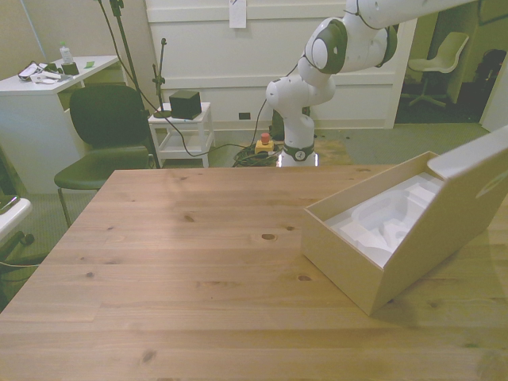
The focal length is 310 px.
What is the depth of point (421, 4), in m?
0.575
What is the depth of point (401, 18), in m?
0.618
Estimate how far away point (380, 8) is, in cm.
61.8
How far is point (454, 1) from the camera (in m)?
0.567
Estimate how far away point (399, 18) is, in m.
0.619
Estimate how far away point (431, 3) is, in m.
0.573
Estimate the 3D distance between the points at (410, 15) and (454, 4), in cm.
7.2
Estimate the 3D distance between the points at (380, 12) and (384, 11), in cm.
1.1
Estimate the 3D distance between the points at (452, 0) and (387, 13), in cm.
10.9
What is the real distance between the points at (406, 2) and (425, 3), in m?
0.033
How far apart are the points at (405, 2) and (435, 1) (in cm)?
5.2
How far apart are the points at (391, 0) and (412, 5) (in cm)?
3.8
